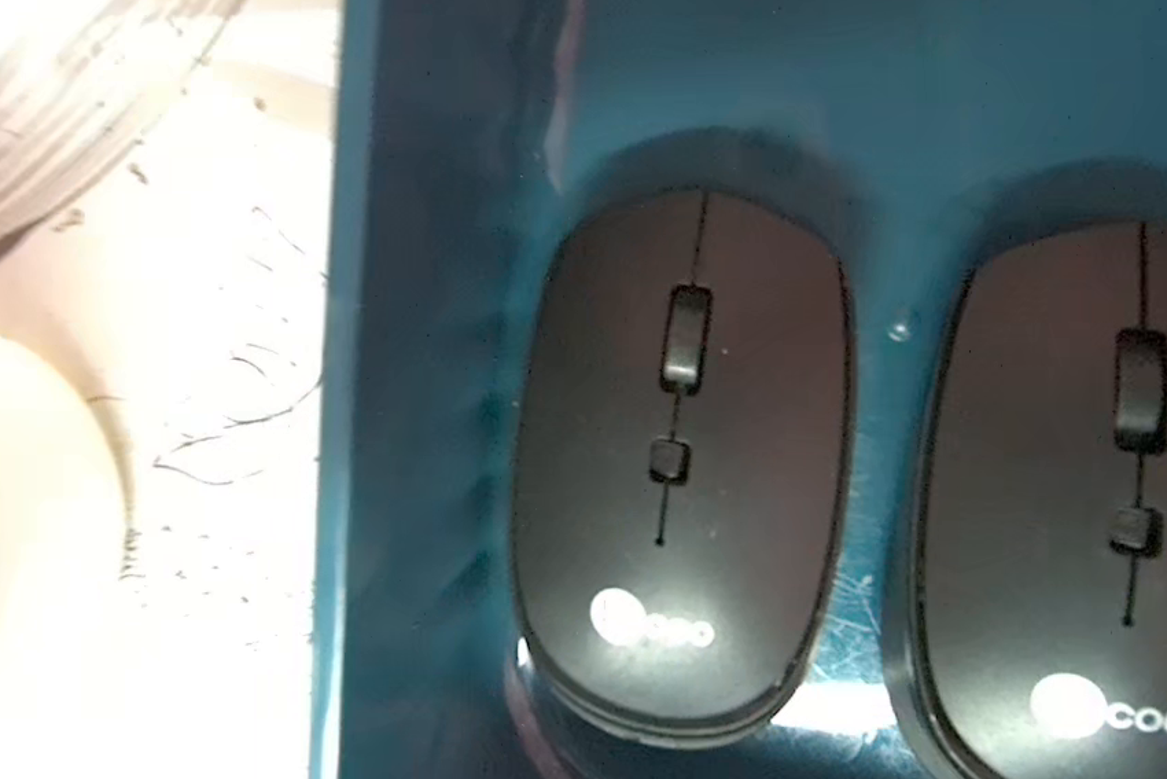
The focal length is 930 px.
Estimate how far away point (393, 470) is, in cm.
14.5
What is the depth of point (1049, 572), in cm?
14.1
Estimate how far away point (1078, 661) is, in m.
0.140
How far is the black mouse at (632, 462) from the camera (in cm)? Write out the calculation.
Physical span: about 5.6 cm
Opposite edges: (517, 452), (844, 482)
Span in the image = sqrt((844 - 517)^2 + (482 - 452)^2) = 328 px
Distance = focal length * physical span / span in the image = 930 * 5.6 / 328 = 15.9 cm
